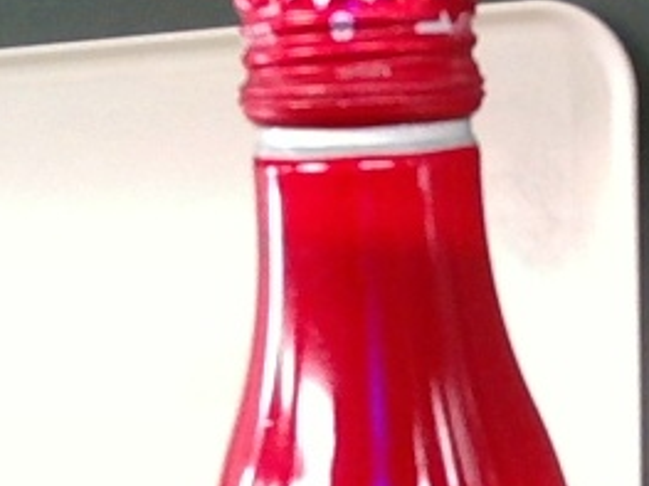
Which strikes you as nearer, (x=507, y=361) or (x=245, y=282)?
(x=507, y=361)

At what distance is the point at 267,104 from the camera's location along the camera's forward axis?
0.110 m

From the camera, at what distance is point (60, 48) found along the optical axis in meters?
0.411

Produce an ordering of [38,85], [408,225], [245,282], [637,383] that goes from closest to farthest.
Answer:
[408,225], [637,383], [245,282], [38,85]

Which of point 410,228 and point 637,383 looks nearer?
point 410,228

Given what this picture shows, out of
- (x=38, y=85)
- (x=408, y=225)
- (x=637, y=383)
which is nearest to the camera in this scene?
(x=408, y=225)

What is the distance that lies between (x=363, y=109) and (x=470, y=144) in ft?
0.045

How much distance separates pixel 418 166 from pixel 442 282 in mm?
13

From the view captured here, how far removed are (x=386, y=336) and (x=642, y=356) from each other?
0.252 meters

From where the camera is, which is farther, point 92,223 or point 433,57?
point 92,223

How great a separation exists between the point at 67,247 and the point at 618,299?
0.741 feet

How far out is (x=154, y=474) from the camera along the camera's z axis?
404 millimetres

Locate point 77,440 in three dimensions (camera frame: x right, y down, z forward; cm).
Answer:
(-10.4, 8.5, 41.7)

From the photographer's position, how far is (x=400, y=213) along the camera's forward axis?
10.6cm

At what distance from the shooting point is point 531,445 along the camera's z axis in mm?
111

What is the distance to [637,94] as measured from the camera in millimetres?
331

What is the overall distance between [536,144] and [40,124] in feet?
0.673

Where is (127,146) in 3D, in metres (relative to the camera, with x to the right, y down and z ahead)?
(-0.077, -0.037, 0.403)

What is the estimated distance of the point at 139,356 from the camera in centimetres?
40.4

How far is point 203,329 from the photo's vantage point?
0.392 m

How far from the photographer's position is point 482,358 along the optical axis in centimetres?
10.9

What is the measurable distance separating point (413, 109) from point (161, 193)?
30.0cm

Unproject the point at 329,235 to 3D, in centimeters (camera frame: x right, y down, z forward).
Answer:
(0.1, -0.1, 10.7)
